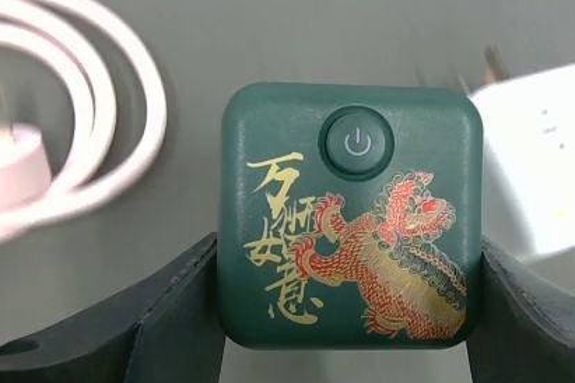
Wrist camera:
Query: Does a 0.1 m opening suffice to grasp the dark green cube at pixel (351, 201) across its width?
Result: Yes.
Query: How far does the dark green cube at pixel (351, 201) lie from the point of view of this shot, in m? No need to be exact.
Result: Roughly 0.11 m.
